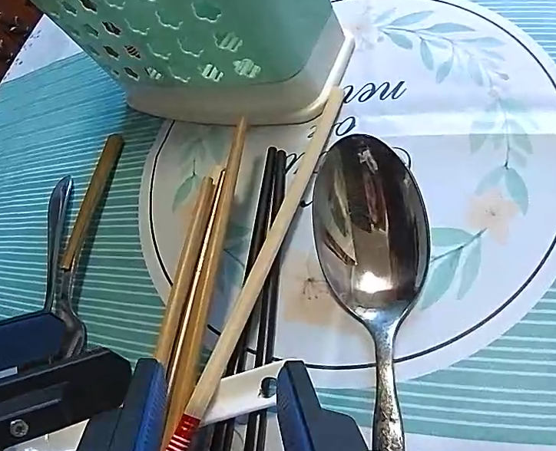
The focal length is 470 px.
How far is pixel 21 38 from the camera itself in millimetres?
492

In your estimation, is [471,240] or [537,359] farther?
[471,240]

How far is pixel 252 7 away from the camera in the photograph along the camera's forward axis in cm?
15.9

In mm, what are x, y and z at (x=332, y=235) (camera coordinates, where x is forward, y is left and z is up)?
(158, -18, -3)

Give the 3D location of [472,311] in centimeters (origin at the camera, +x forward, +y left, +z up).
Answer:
(14.5, -6.5, -2.7)

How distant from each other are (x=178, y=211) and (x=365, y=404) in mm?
120

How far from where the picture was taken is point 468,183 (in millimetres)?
166

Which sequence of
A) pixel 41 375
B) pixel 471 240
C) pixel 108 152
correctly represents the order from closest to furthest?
pixel 41 375 < pixel 471 240 < pixel 108 152

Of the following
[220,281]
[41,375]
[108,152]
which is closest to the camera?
[41,375]

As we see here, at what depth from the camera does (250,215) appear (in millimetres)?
196

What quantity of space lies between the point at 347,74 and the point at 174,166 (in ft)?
0.310

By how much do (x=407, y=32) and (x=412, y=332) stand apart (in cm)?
14.4

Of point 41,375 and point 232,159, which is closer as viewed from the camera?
point 41,375

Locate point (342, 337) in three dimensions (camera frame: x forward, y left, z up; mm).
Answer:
(158, -23, -38)

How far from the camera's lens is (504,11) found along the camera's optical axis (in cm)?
19.6

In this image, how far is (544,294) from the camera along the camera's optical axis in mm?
138

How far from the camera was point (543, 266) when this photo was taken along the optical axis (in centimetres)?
14.2

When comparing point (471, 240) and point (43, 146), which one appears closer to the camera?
point (471, 240)

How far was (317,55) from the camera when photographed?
196 mm

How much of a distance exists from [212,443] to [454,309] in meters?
0.094

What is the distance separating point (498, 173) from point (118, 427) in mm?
151

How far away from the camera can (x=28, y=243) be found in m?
0.248

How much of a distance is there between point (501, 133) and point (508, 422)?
4.19 inches
